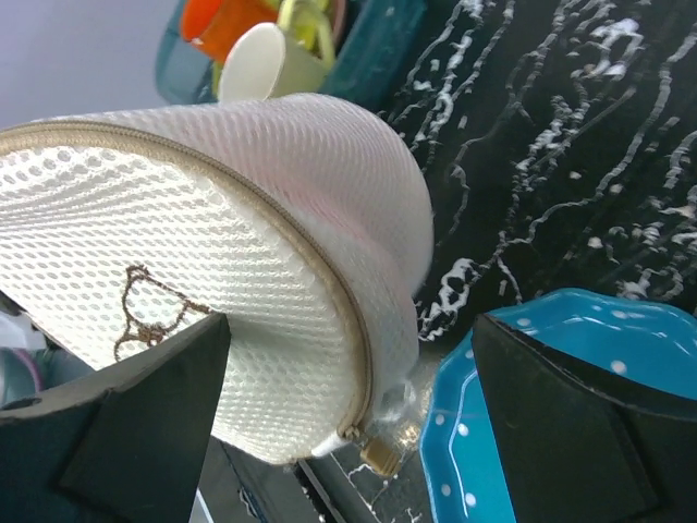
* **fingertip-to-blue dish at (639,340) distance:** 18 centimetres
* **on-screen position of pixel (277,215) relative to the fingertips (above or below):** above
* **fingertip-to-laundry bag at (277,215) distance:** 5 centimetres
